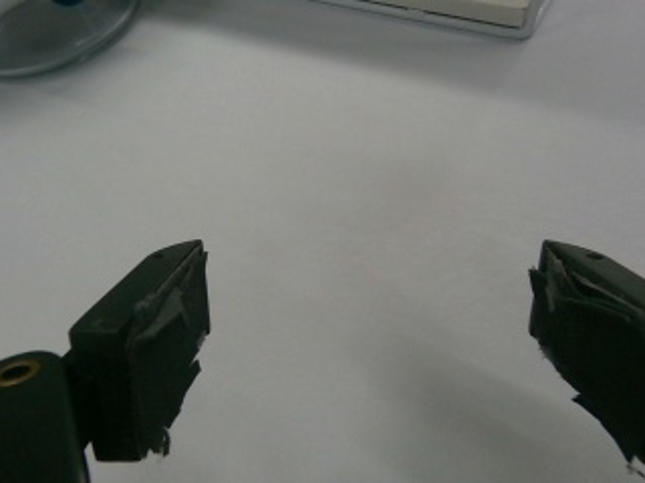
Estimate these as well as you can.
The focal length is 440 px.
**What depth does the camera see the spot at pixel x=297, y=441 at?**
13.6 centimeters

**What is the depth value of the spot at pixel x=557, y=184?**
17.0 centimeters

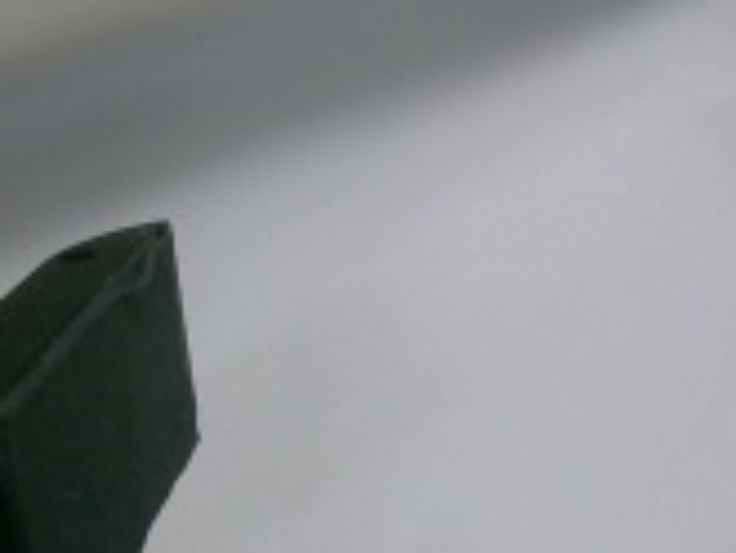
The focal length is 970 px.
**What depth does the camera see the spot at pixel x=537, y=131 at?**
26.4 centimeters

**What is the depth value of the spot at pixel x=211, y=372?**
20.3 centimeters

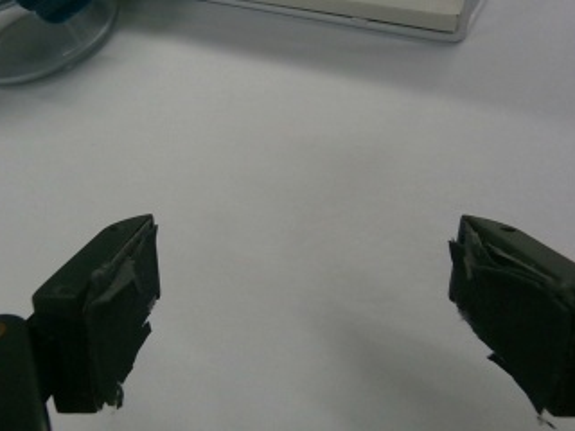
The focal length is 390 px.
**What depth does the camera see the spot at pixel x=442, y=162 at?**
18.1 centimeters

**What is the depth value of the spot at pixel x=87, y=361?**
6.4 centimeters

